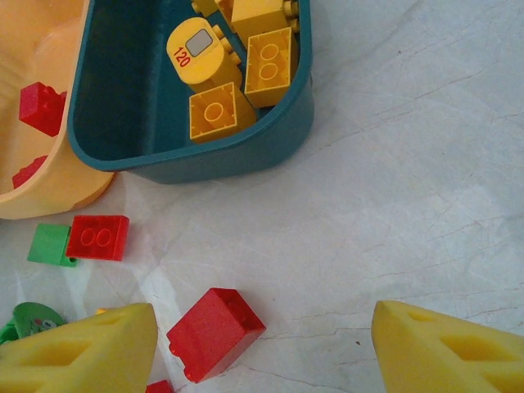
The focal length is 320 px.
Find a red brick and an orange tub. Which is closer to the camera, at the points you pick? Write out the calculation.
Red brick: pixel (214, 332), depth ≈ 16.9 cm
Orange tub: pixel (57, 193), depth ≈ 23.2 cm
Depths: 16.9 < 23.2
Closer: red brick
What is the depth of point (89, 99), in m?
0.22
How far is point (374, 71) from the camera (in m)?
0.21
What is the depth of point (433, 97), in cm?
19.5
